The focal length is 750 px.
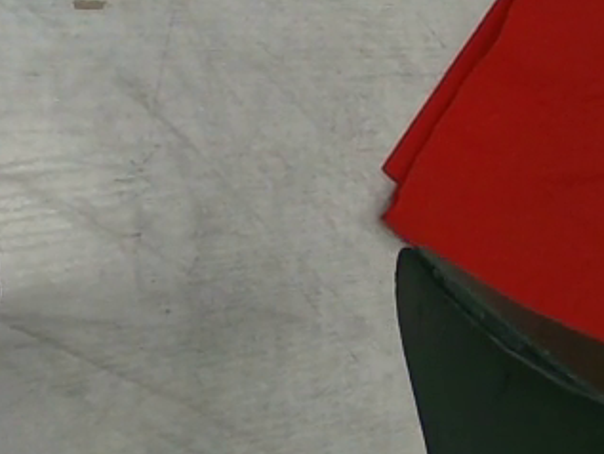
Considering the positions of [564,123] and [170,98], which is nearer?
[170,98]

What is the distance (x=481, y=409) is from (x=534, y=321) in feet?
0.046

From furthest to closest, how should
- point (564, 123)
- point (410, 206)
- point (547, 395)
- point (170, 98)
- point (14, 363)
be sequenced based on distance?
1. point (564, 123)
2. point (410, 206)
3. point (170, 98)
4. point (14, 363)
5. point (547, 395)

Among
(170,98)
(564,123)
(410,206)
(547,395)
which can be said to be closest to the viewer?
(547,395)

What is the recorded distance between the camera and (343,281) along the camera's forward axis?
266mm

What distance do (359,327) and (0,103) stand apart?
141 millimetres

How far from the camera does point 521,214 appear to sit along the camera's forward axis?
29.3 centimetres

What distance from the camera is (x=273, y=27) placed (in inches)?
10.31

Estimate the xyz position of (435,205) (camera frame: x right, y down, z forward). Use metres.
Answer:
(0.048, -0.008, 0.279)

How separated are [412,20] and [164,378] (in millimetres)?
159

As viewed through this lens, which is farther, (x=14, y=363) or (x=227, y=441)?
(x=227, y=441)

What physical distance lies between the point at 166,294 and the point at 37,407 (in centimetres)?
5.2

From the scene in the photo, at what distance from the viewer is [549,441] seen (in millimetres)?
85

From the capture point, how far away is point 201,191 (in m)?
0.249

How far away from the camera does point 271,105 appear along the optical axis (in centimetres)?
26.0

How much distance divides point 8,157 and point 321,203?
0.106 meters

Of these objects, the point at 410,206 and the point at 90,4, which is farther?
the point at 410,206

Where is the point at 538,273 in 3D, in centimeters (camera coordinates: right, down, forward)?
(8.8, 1.7, 29.5)

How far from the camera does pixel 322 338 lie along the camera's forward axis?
0.860ft

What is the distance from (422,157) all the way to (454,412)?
170 mm

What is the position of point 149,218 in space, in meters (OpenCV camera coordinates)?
(-0.050, -0.003, 0.241)

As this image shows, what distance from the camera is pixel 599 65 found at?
0.313 metres

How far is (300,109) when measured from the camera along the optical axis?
0.866 ft
